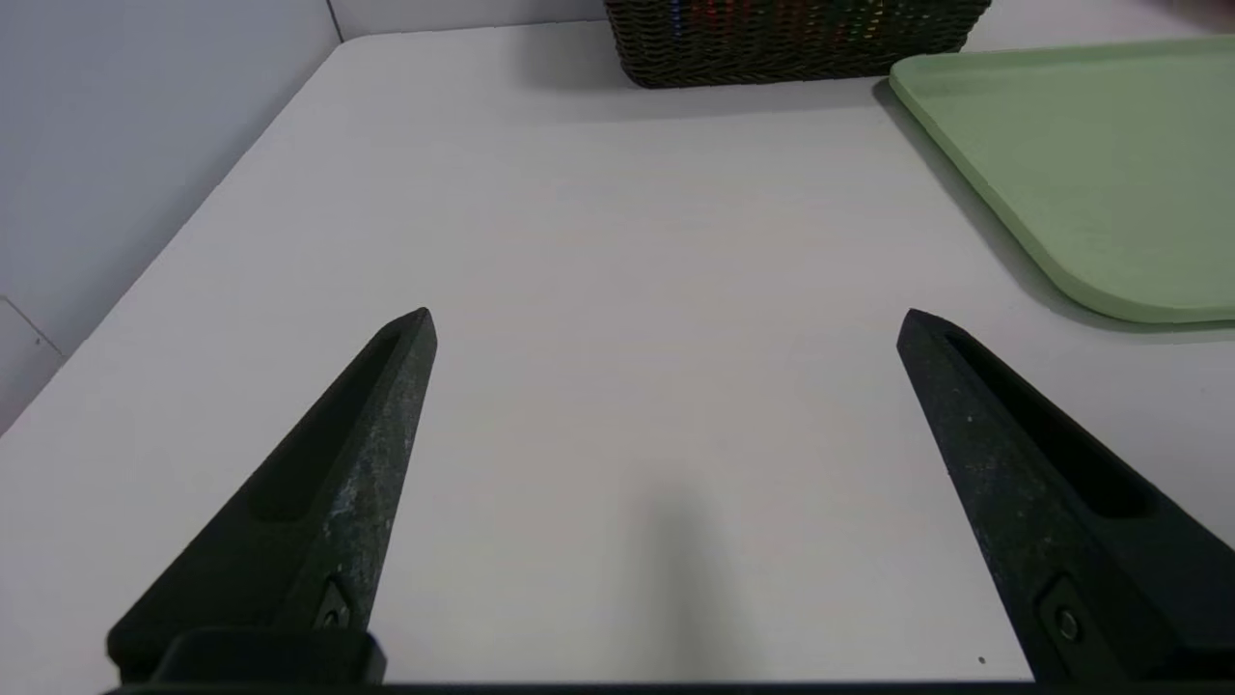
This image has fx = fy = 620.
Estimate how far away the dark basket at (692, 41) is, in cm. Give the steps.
Physical span ~ 23.4 cm
Edges: (617, 43), (963, 43)
Span in the image = 963 - 617 = 346 px
Depth = focal length * physical span / span in the image = 620 * 23.4 / 346 = 41.9 cm
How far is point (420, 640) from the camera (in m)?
0.178
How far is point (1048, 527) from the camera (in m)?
0.078
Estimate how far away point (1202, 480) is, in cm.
19.9
